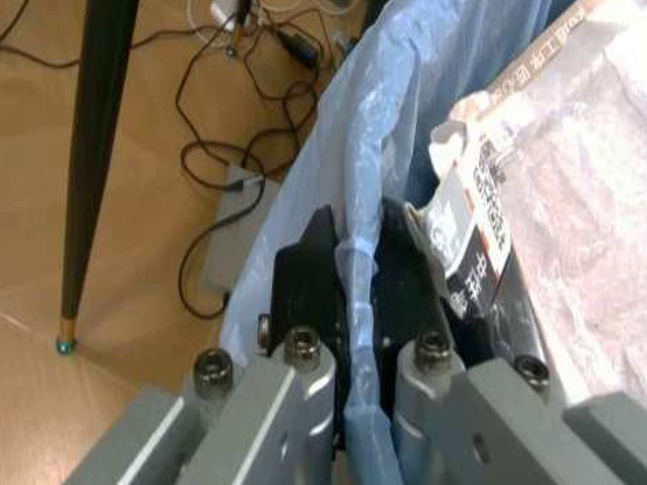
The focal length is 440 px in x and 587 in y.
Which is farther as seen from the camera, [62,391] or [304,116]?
[304,116]

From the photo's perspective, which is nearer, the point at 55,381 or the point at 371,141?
the point at 371,141

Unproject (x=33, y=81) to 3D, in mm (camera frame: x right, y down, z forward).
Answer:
(-677, -283, 1010)

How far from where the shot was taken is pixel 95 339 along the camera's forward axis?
82.7 centimetres

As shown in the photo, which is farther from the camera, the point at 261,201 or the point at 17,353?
the point at 261,201

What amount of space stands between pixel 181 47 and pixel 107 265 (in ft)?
1.82

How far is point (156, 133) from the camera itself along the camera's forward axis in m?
1.08

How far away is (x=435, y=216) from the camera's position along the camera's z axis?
0.399ft

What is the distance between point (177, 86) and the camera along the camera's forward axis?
115.8cm

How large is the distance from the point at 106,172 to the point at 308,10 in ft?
3.63

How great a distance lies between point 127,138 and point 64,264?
45.1 centimetres

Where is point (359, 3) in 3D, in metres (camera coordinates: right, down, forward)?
(0.130, -0.645, 1.600)

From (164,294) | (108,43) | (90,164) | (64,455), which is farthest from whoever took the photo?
(164,294)

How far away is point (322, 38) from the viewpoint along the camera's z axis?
1.46 metres

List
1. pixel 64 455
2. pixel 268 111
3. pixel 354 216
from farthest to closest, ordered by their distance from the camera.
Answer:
pixel 268 111, pixel 64 455, pixel 354 216

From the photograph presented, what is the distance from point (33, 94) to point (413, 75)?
3.678 feet

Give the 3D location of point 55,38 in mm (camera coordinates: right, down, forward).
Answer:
(-668, -381, 1080)

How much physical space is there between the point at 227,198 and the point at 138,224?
0.20 metres

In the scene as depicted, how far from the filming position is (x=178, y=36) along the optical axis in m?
1.24

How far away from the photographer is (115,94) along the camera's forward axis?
46.5 cm

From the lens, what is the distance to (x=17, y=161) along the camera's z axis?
0.91m

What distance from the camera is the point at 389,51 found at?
135 mm

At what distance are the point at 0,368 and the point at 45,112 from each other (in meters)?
0.46
